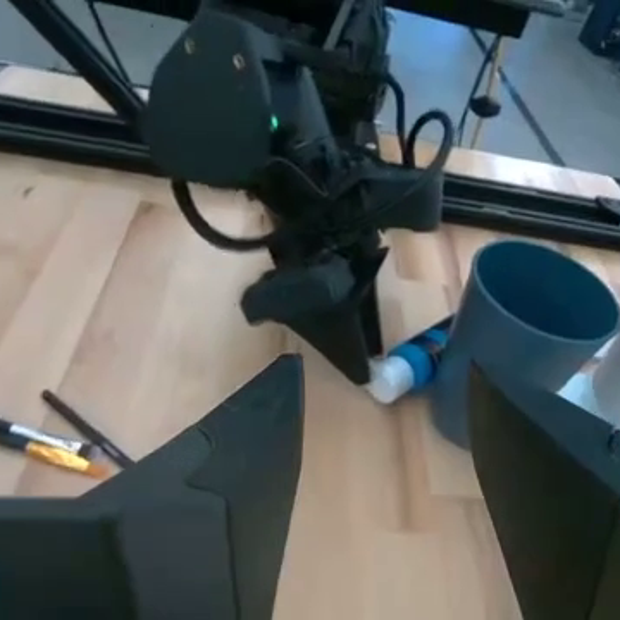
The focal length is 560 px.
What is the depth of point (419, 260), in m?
0.515
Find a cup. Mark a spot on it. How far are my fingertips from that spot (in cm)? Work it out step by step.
Where the fingertips would meet: pixel (395, 408), depth ≈ 10.9 cm
Cup: pixel (527, 303), depth ≈ 34.9 cm
Forward = object depth − fingertip depth = 34.9 − 10.9 = 24.0 cm
Right of the fingertips ≈ 10.6 cm
Down from the fingertips ≈ -2.4 cm
Total distance = √(forward² + right² + down²) = √(24.0² + 10.6² + (-2.4)²) = 26.3 cm
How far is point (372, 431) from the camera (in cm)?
36.5
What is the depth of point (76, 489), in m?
0.297
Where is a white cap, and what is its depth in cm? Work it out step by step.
Position in the image: (390, 371)
Edge pixels: (389, 357), (389, 403)
Span in pixels = 403 − 357 = 46 px
True span ≈ 3.1 cm
Depth = focal length × true span / span in pixels = 560 × 3.1 / 46 = 37.7 cm
